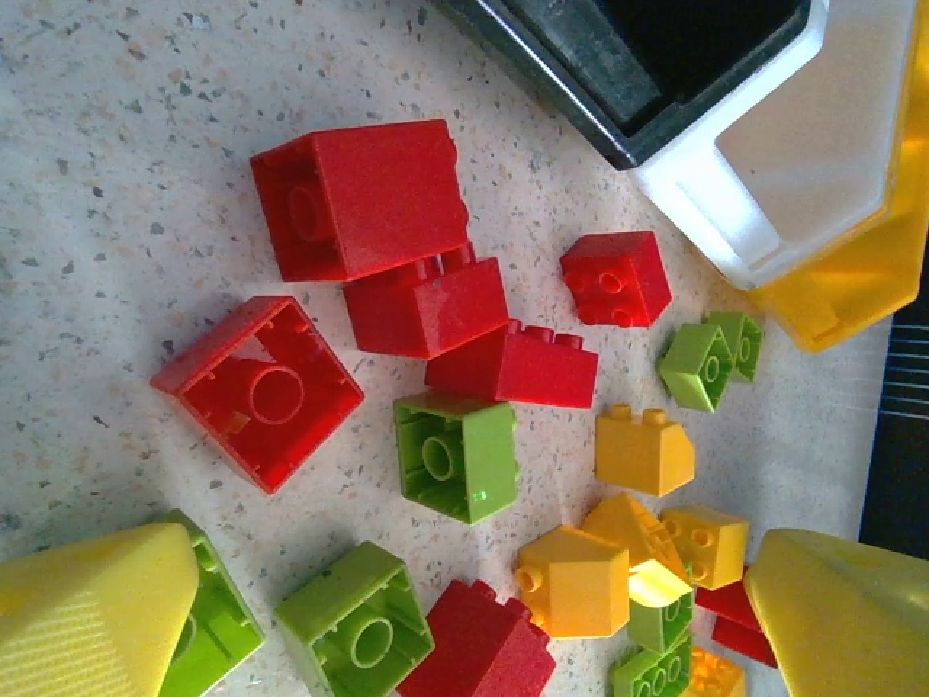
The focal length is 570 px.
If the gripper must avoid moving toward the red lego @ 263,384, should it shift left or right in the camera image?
right
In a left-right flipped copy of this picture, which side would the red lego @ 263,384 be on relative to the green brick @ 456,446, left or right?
right
